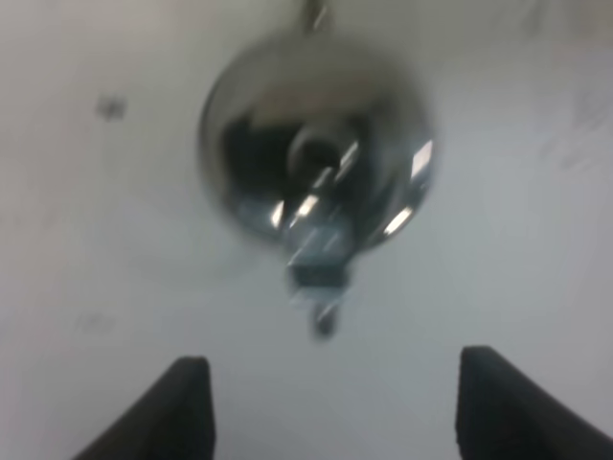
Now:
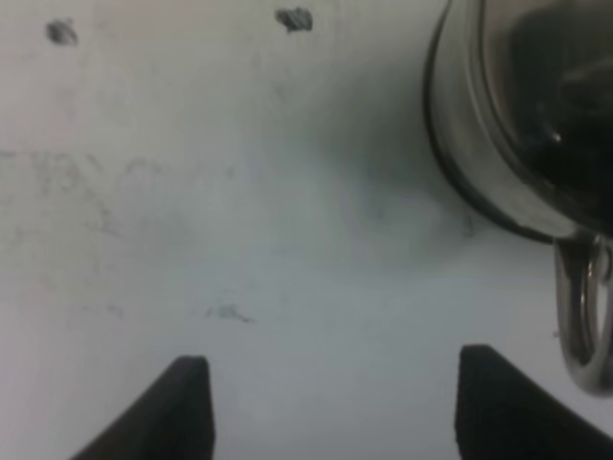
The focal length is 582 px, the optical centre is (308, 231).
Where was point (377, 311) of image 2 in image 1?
[203, 312]
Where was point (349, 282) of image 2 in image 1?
[179, 294]
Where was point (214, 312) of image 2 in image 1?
[79, 331]
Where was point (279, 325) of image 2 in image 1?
[131, 333]
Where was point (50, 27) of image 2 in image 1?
out of view
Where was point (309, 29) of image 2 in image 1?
[124, 115]
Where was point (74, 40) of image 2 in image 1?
out of view
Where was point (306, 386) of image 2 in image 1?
[157, 374]
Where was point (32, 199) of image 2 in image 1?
out of view
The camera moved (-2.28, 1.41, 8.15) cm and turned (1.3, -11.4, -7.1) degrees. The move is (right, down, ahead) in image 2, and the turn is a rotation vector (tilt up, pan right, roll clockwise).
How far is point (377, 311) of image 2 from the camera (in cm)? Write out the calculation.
Same point in image 1: (203, 312)
Lens distortion: small
With the camera's turn undone = (203, 312) rotated by (-1.3, 11.4, 7.1) degrees = (310, 318)
Shift in x = 310 - 377 = -67 px
Pixels from centre = 310 - 308 = 2 px
Depth = (focal length * move right - pixels from centre * move ahead) / shift = (582 * (-2.28) - 2 * 8.15) / (-67) = (-1326.96 - 16.3) / (-67) = -1343.26 / (-67) = 20.0 cm
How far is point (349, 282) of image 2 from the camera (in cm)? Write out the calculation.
Same point in image 1: (179, 294)
Lens distortion: small
With the camera's turn undone = (179, 294) rotated by (-1.3, 11.4, 7.1) degrees = (289, 297)
Shift in x = 289 - 349 = -60 px
Pixels from centre = 289 - 308 = -19 px
Depth = (focal length * move right - pixels from centre * move ahead) / shift = (582 * (-2.28) - (-19) * 8.15) / (-60) = (-1326.96 - (-154.85)) / (-60) = -1172.11 / (-60) = 19.5 cm
